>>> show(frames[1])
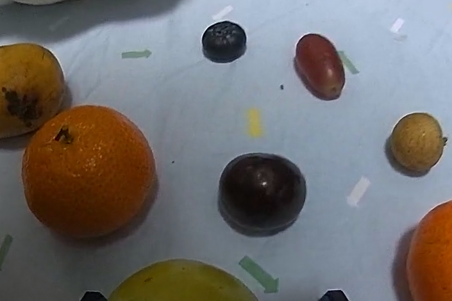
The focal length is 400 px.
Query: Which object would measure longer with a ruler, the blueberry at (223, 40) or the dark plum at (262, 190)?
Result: the dark plum
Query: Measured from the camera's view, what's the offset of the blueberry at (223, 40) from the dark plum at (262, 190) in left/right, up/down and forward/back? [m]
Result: left 0.011 m, up 0.069 m and forward 0.050 m
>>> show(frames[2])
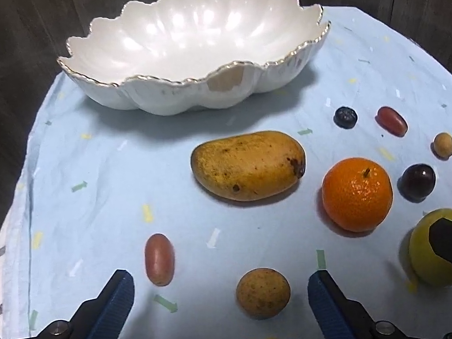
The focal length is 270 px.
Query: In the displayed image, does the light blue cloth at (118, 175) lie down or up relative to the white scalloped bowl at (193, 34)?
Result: down
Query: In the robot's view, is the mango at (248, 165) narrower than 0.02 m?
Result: no
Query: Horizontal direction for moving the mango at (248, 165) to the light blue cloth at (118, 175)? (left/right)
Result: left
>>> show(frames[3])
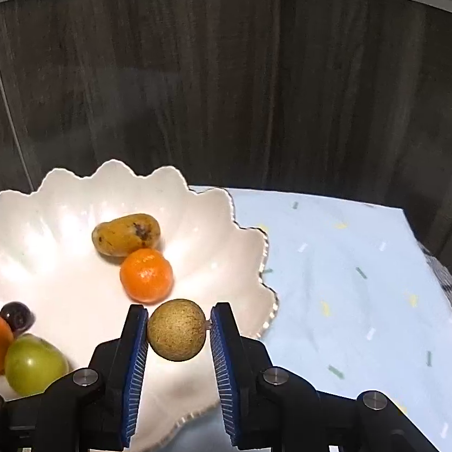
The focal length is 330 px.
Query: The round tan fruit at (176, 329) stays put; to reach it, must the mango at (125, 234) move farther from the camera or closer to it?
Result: closer
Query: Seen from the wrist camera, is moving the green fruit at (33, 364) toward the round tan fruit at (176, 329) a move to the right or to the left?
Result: right
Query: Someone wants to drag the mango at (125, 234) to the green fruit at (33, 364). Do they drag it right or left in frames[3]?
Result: left
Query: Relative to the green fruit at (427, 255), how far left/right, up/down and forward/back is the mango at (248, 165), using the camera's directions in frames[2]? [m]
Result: left 0.100 m, up 0.051 m and forward 0.040 m
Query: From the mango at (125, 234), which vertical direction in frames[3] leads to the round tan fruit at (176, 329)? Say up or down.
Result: down
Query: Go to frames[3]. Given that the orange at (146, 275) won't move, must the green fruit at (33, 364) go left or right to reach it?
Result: right
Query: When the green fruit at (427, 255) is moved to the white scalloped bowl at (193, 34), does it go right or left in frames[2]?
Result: left
